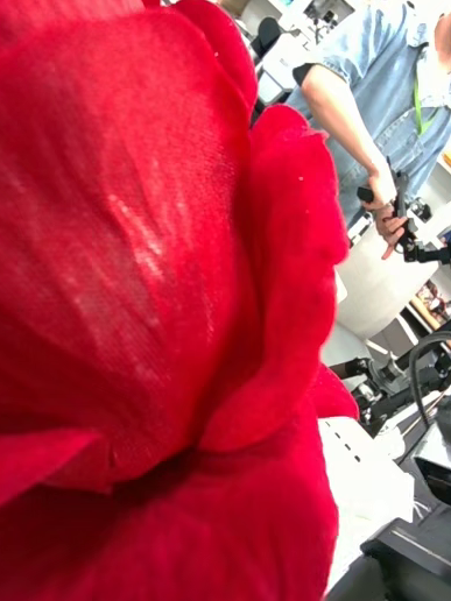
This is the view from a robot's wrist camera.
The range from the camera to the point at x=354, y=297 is 200.8 cm.
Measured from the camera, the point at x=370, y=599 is 25.1 cm away.
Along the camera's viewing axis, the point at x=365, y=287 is 200.0 cm out.
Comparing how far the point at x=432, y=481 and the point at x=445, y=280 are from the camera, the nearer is the point at x=432, y=481.
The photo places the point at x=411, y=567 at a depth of 23.9 cm.
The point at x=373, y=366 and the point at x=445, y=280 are 232.6 cm apart.
